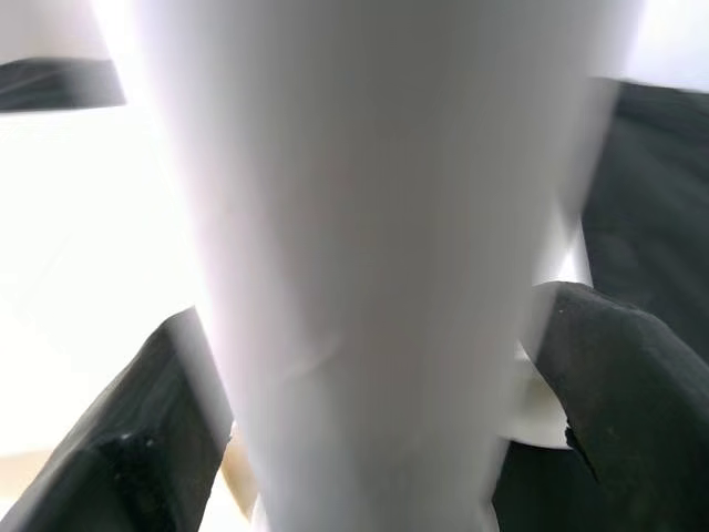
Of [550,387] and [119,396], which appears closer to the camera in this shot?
[119,396]

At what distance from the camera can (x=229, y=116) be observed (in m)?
0.07

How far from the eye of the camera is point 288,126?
0.227 ft

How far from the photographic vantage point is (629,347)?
0.224 feet

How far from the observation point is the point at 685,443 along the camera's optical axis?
0.197 ft

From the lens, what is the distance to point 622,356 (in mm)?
70

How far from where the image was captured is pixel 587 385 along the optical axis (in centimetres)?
7.5

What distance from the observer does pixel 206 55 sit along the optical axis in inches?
3.27

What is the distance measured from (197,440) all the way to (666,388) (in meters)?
0.07

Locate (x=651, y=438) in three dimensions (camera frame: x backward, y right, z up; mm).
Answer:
(-66, 44, -26)

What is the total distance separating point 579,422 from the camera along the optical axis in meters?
0.08

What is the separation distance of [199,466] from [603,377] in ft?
0.22

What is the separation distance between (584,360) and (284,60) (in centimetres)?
6.9

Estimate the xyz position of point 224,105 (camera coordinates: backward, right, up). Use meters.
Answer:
(-0.076, -0.022, 0.026)

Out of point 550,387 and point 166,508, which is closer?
point 166,508

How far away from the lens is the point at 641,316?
6.9cm

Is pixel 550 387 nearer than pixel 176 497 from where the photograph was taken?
No

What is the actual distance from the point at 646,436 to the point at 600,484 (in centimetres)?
1.2

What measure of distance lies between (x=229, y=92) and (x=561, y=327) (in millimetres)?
69

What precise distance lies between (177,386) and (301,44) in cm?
5.5

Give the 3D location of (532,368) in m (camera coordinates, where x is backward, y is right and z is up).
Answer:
(-0.092, 0.037, -0.022)
